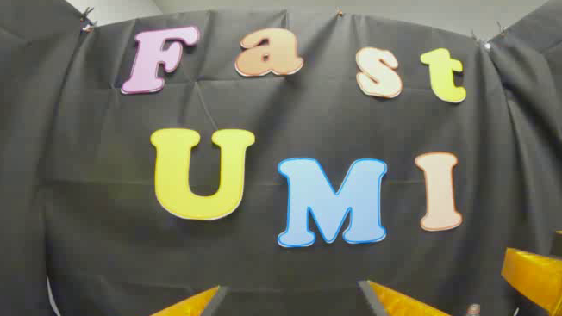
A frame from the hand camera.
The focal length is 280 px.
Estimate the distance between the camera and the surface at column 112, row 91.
Roughly 36.4 inches.

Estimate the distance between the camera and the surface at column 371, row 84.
Roughly 37.0 inches.

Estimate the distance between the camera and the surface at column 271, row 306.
Roughly 31.5 inches.

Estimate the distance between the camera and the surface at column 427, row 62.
Roughly 37.4 inches.

